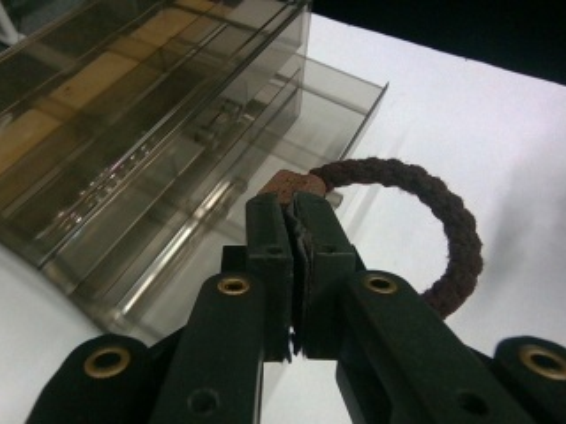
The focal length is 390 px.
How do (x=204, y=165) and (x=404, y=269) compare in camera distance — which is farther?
(x=404, y=269)

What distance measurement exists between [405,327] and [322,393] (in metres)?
0.176

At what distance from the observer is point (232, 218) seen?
10.93 inches

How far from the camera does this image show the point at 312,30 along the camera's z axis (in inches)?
16.63

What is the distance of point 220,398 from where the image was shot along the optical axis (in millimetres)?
49

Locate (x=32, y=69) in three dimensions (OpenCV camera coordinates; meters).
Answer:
(-0.157, -0.090, 0.227)

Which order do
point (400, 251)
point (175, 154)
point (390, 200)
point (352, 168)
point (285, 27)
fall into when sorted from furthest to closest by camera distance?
point (390, 200) → point (400, 251) → point (285, 27) → point (175, 154) → point (352, 168)

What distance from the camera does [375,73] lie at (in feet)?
1.260

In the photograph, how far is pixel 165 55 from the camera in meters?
0.268

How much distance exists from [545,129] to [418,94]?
0.109 metres

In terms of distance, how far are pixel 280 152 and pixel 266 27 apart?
10.2 centimetres

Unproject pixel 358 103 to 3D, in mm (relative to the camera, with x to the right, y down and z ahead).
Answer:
(55, -81, 291)

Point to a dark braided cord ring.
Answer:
(446, 219)

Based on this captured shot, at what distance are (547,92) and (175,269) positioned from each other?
1.226 ft

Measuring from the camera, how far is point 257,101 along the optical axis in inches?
10.03

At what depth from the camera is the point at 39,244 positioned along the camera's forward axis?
0.142 m

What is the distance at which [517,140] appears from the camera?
0.343 m

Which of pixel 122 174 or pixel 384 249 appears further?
pixel 384 249
